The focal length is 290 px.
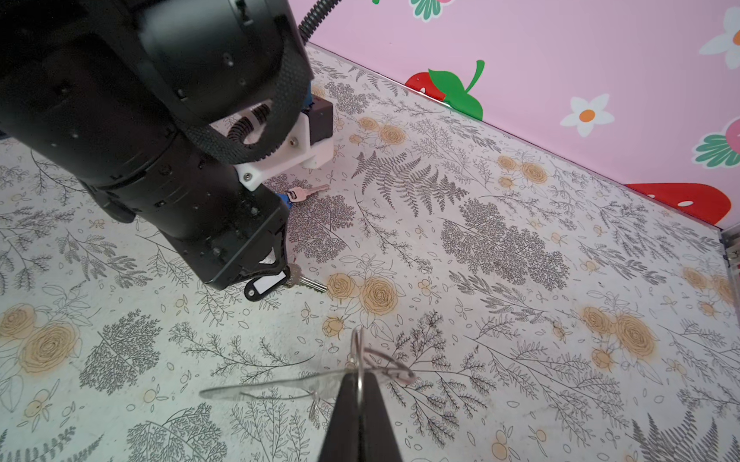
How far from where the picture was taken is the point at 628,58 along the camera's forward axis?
378mm

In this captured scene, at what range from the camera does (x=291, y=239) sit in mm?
322

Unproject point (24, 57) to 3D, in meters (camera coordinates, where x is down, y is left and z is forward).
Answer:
(-0.053, 0.112, 0.089)

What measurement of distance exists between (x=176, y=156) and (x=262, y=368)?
18.7cm

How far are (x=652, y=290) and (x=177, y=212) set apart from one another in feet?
1.620

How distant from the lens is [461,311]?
310 mm

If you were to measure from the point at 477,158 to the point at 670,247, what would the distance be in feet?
0.893

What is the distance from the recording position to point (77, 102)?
102mm

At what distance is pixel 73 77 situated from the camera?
99mm

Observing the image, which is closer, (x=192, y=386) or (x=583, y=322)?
(x=192, y=386)

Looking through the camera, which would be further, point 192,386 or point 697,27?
point 697,27

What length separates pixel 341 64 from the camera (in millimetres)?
511

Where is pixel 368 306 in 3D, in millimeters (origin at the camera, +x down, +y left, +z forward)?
(72, 2, 297)

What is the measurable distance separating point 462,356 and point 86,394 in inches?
12.62

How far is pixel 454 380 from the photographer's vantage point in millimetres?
274

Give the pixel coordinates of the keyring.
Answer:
(357, 350)

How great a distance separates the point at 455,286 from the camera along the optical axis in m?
0.324

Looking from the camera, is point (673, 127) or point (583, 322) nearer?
point (583, 322)
